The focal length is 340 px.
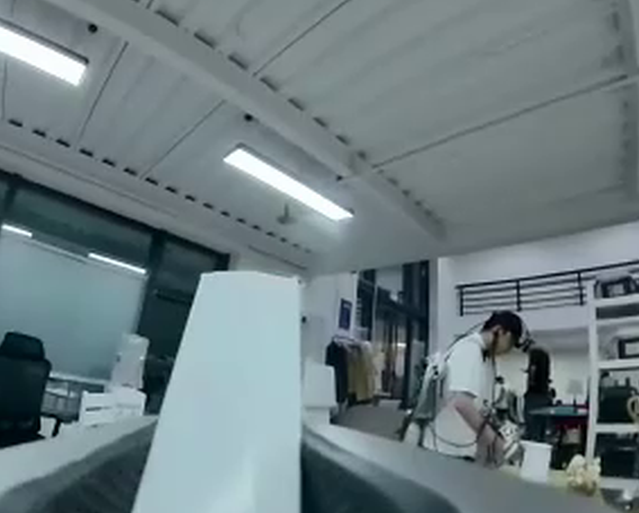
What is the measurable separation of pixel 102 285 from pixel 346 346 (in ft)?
11.107

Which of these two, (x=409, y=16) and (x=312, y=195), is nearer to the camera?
(x=409, y=16)

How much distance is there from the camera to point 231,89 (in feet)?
5.847

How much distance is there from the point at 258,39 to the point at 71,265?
9.368 ft

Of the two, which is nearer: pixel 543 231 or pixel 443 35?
pixel 443 35

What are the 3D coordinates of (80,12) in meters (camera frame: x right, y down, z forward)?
(-1.096, -1.220, 1.162)

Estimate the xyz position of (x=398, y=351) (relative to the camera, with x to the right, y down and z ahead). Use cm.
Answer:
(137.0, 159.5, 579.2)

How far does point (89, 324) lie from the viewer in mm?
2934

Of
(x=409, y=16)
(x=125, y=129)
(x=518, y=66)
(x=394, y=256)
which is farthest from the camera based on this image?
(x=394, y=256)

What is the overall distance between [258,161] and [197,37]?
862 mm

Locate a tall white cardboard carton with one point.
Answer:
(224, 398)

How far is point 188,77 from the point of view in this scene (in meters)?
1.923

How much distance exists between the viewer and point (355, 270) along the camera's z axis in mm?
4540

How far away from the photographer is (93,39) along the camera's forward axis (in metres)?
1.530

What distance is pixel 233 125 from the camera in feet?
7.879

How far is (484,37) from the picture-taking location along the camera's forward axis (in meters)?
1.618

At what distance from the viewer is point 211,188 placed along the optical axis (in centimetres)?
334.1

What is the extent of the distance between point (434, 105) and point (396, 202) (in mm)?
1040
